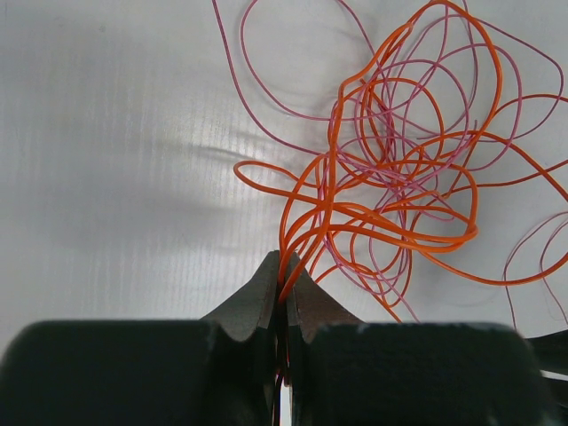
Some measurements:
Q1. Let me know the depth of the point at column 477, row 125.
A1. Close to 9.4 inches.

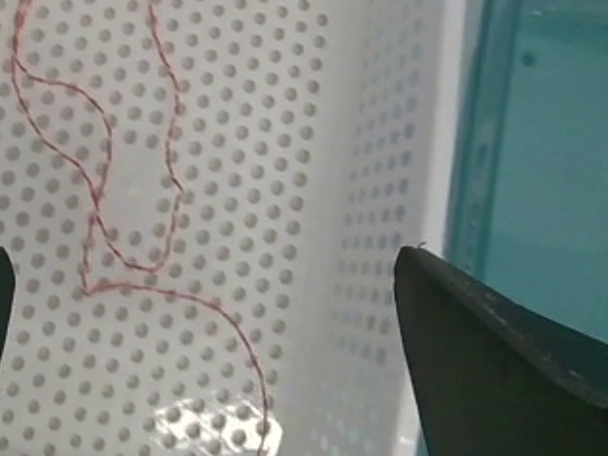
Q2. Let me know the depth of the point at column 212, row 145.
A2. Close to 14.3 inches.

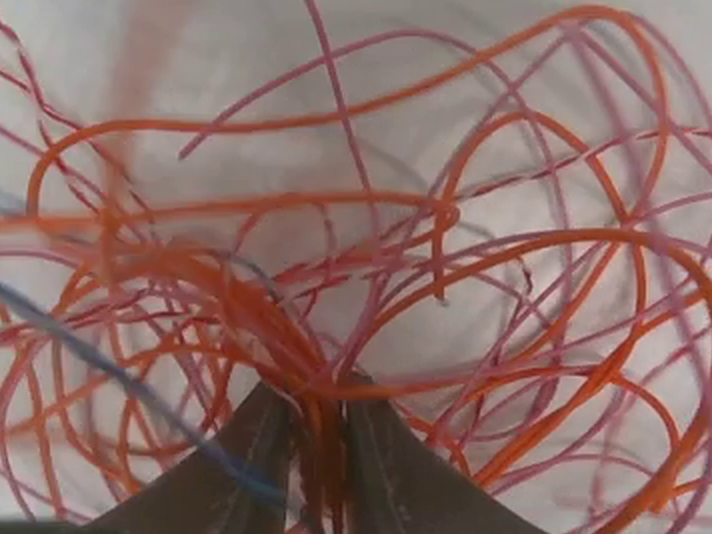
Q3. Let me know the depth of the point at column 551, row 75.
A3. Close to 6.6 inches.

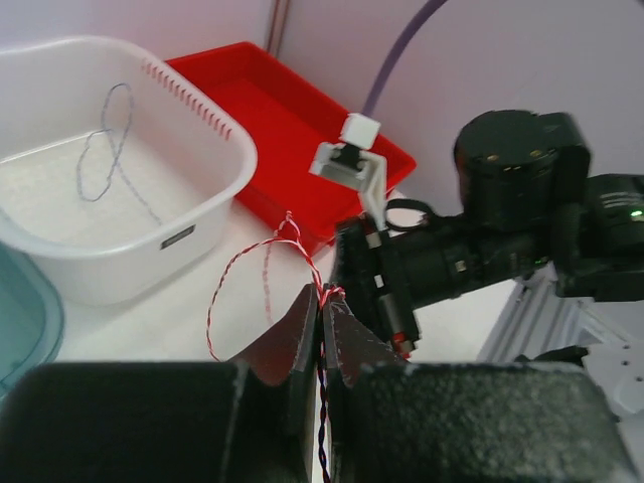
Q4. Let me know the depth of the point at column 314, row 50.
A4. Close to 31.9 inches.

